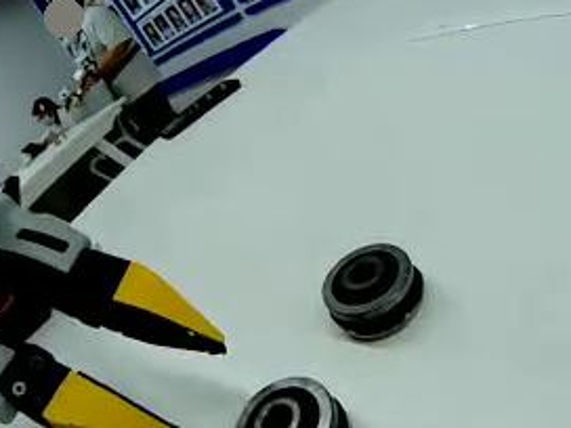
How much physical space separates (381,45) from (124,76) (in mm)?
2010

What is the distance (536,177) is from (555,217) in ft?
0.11

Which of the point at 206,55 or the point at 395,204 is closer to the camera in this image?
the point at 395,204

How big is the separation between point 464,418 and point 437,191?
0.14 m

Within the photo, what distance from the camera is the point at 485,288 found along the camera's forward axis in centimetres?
17.2

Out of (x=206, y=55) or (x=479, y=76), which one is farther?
(x=206, y=55)

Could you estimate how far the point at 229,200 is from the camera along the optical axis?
37.2 centimetres

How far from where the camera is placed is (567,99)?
0.24 metres

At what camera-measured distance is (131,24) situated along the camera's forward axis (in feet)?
11.20

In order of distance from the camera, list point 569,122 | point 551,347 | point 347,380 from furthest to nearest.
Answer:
point 569,122, point 347,380, point 551,347

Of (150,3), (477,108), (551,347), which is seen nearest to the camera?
(551,347)

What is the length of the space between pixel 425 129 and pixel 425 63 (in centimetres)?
13.9

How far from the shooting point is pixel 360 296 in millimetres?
179

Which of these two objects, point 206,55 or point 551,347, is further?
point 206,55

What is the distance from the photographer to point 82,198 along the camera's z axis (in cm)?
212.2

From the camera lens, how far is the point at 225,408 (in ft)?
0.63

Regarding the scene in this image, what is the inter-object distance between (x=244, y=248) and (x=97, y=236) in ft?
0.90

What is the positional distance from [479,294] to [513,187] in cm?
7.2

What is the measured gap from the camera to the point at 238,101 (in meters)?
0.64

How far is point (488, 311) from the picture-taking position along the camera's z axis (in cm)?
16.2

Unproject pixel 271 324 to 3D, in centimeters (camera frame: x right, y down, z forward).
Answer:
(-0.7, 5.7, 22.3)

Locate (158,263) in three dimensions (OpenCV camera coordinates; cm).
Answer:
(-10.3, 3.9, 34.7)

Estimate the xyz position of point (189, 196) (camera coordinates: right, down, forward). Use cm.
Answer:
(-9.3, -1.8, 42.6)
